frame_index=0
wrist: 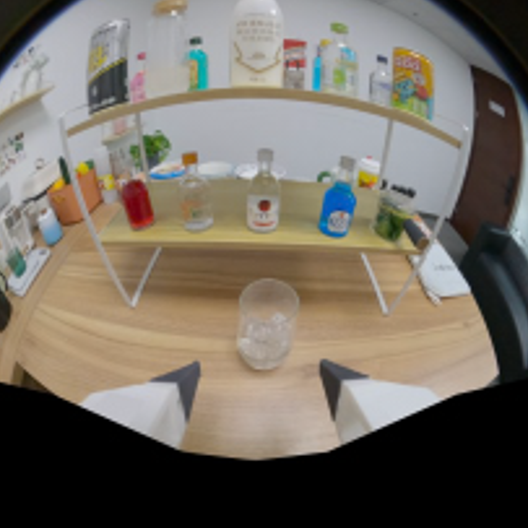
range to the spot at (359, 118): 158.2 cm
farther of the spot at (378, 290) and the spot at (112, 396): The spot at (378, 290)
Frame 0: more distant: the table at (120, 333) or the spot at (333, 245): The table at (120, 333)
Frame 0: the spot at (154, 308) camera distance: 37.1 cm
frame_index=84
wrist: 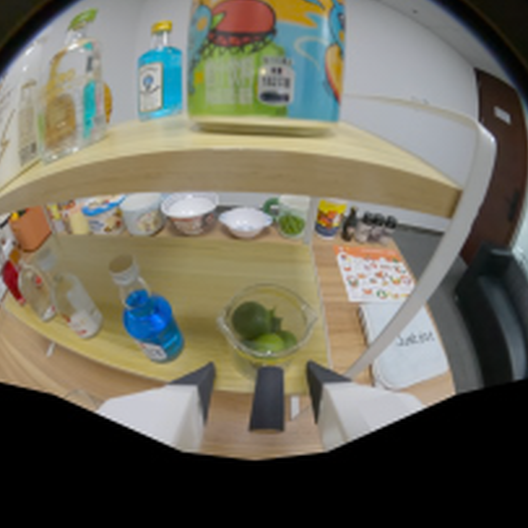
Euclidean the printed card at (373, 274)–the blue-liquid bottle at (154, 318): 49.3 cm
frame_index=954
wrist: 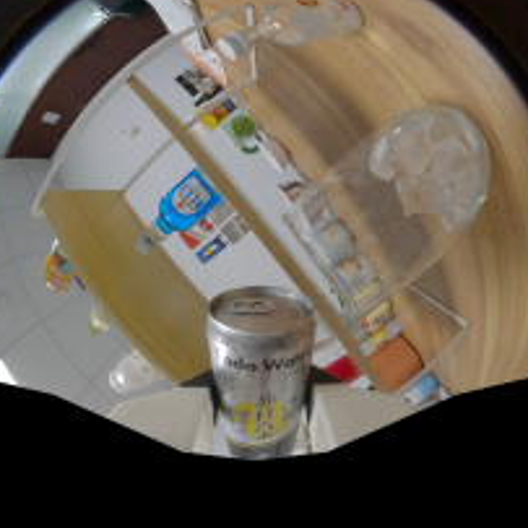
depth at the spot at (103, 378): 123.0 cm
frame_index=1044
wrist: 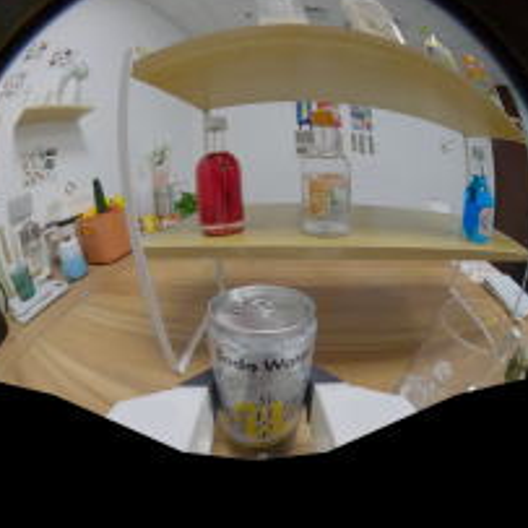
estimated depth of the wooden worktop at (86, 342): 25.8 cm
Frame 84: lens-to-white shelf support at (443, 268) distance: 5.8 cm
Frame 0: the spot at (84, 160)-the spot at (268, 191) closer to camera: The spot at (268, 191)
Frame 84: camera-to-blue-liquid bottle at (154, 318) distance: 13.9 cm
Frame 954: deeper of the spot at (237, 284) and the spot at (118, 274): The spot at (237, 284)
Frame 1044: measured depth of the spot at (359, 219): 22.4 cm
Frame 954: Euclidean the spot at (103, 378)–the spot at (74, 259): 172.2 cm
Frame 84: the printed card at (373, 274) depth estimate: 50.0 cm
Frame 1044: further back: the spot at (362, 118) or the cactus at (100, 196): The spot at (362, 118)
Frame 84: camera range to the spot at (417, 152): 155.9 cm
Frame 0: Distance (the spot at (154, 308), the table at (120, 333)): 8.1 cm
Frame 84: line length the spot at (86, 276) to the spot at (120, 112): 181.3 cm
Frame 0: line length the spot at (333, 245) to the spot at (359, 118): 199.1 cm
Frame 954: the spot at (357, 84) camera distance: 13.9 cm
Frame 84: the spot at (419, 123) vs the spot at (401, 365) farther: The spot at (419, 123)
